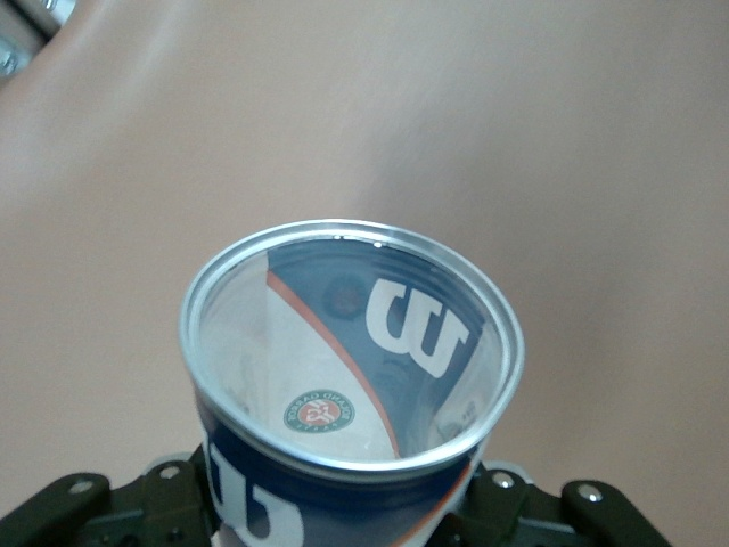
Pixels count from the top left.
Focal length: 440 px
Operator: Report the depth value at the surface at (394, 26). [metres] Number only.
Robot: 0.371
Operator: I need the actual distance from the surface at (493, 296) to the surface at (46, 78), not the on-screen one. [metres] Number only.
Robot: 0.384
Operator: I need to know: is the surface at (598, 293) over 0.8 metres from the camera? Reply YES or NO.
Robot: NO
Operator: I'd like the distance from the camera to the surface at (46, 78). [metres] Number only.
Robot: 0.335
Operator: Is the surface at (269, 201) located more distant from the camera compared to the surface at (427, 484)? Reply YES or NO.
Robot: YES
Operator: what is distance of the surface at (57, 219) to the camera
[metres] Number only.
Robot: 0.330
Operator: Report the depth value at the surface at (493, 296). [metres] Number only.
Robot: 0.129
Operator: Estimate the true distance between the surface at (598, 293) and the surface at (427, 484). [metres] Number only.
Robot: 0.327
